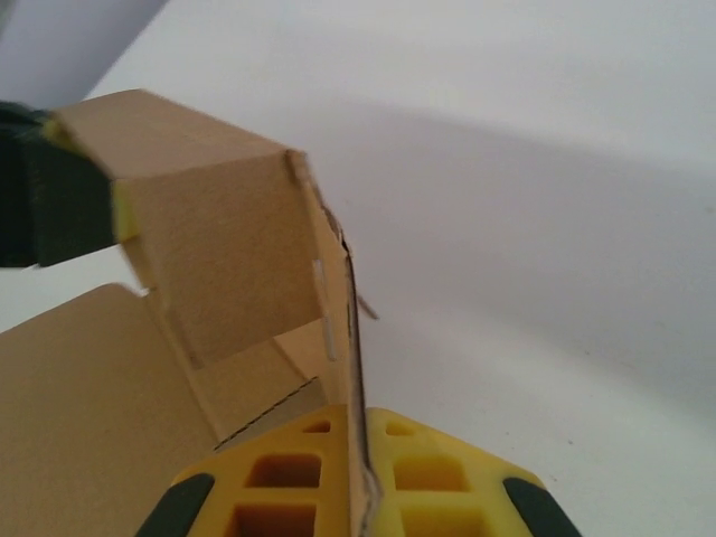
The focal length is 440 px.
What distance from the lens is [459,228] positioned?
1.119ft

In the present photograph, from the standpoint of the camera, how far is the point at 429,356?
1.007 feet

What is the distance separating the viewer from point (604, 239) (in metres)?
0.298

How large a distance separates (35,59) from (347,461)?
79.4 centimetres

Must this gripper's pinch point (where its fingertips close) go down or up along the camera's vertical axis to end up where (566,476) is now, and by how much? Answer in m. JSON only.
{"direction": "down", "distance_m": 0.084}

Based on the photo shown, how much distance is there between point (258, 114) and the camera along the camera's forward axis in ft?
1.603

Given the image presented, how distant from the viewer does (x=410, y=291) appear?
0.333 meters

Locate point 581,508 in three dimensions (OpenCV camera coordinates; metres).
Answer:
(0.123, 0.134, 0.241)

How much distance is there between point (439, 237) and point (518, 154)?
0.094 m

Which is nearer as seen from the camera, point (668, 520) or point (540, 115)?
point (668, 520)

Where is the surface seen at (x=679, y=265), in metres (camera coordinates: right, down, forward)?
(0.203, -0.002, 0.275)

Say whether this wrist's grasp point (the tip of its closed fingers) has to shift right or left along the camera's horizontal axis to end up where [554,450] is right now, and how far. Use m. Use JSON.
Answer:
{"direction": "right", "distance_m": 0.114}

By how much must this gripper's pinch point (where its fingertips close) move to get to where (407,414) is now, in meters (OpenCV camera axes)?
(0.031, 0.063, 0.201)

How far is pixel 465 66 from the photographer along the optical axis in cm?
41.2

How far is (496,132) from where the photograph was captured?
0.367 metres

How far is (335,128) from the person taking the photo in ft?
1.432

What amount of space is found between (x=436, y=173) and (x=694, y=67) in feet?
0.679

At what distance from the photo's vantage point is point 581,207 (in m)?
0.314

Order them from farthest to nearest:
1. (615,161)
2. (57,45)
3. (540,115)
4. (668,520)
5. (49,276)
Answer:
(57,45)
(49,276)
(540,115)
(615,161)
(668,520)

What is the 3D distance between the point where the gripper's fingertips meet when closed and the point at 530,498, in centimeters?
4.1

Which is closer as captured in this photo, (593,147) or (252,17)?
(593,147)

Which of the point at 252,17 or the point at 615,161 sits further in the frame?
the point at 252,17

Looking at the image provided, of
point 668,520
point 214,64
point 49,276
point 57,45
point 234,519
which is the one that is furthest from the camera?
point 57,45

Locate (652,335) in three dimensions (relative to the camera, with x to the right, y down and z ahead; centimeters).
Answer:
(17.8, 4.1, 26.4)

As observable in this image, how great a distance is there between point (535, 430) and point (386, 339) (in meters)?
0.115

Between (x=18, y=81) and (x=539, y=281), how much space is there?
2.426 ft

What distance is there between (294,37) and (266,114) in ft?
0.399
